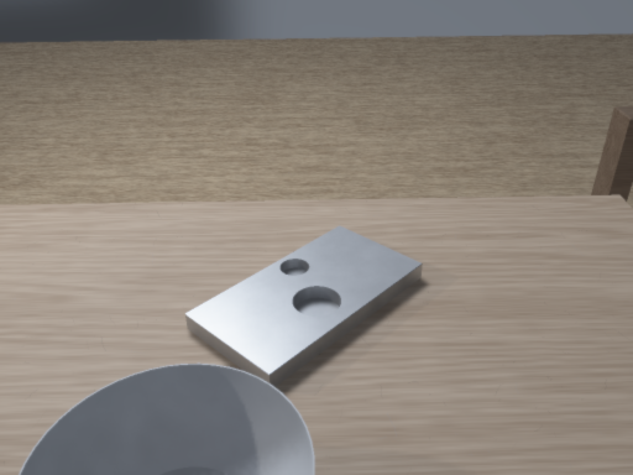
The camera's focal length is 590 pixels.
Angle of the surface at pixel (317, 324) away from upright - 90 degrees
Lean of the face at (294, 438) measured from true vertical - 16 degrees
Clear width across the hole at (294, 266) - 3.1cm
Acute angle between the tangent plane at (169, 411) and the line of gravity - 31 degrees
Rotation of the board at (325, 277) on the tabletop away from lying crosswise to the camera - 47 degrees
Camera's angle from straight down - 58 degrees
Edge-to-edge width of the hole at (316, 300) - 4.7cm
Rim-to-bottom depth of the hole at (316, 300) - 1.5cm
